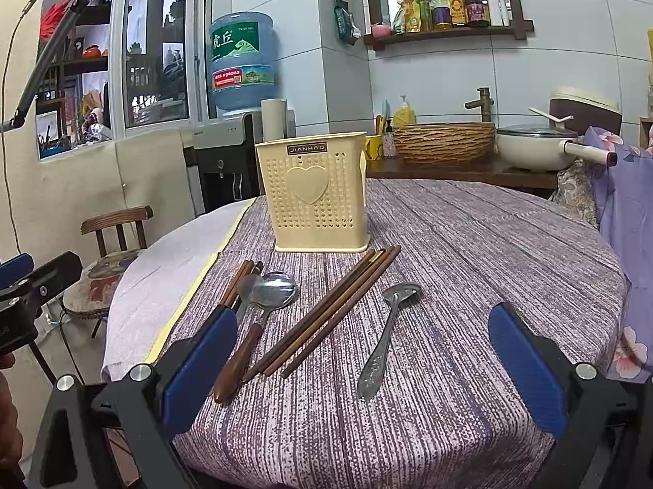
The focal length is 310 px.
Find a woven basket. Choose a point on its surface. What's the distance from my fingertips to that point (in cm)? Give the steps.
Where the fingertips would meet: pixel (363, 302), depth ≈ 12.9 cm
Woven basket: pixel (435, 141), depth ≈ 95.1 cm
Forward = object depth - fingertip depth = 95.1 - 12.9 = 82.2 cm
Right of the fingertips ≈ 23.4 cm
Down from the fingertips ≈ -27.3 cm
Total distance = √(forward² + right² + down²) = √(82.2² + 23.4² + (-27.3)²) = 89.7 cm
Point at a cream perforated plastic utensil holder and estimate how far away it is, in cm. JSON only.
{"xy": [311, 176], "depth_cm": 39.0}
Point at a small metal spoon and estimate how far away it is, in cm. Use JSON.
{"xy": [373, 372], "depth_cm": 20.4}
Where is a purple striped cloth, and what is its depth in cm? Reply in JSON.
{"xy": [440, 455], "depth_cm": 13.4}
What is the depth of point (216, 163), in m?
1.064
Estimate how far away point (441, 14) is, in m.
1.081
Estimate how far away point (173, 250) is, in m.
0.461
